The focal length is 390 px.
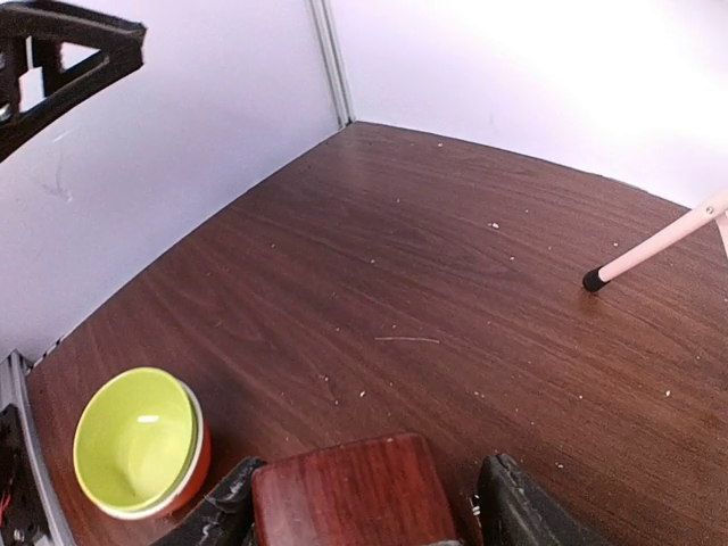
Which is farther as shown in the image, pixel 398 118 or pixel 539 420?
pixel 398 118

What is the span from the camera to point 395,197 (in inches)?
19.01

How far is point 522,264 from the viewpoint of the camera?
36.1cm

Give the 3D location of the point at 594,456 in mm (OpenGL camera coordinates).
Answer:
(158, -131, -219)

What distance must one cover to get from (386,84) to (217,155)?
1.015 ft

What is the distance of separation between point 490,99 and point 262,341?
0.451 m

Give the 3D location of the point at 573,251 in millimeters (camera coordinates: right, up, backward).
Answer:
(211, 19, -361)

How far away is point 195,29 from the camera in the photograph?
452mm

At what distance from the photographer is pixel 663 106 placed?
1.117 feet

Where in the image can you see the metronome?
[353,484]

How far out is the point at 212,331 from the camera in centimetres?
37.0

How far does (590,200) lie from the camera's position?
0.415m

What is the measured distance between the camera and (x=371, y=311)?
35.5cm

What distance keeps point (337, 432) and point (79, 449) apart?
0.672 feet

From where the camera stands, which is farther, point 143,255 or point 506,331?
point 143,255

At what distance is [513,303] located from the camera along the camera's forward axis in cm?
33.1

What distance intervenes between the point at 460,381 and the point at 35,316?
57.2 centimetres

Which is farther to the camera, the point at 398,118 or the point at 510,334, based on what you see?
the point at 398,118
